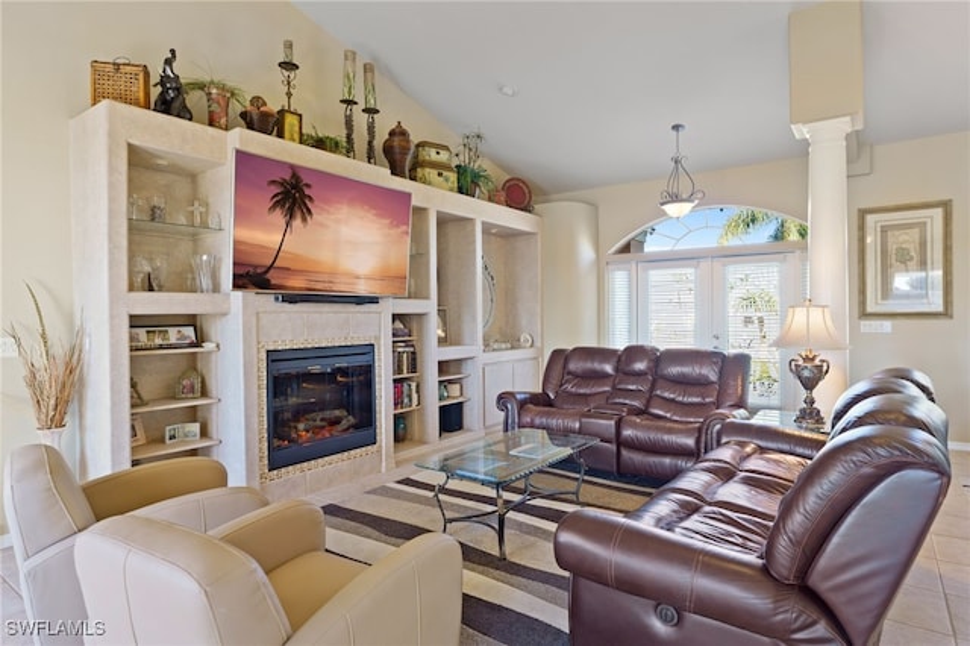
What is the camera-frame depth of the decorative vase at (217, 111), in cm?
372.1
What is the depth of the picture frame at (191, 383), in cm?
381.6
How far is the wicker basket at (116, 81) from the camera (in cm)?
331.8
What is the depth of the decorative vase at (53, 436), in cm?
311.0
